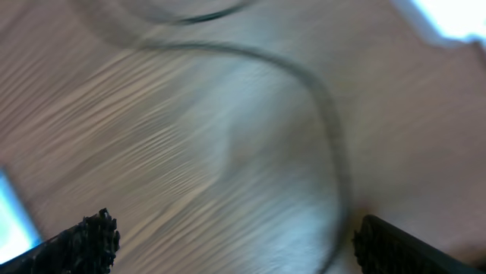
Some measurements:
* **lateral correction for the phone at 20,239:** left
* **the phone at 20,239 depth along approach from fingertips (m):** 0.14
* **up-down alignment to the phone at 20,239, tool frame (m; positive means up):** -0.17
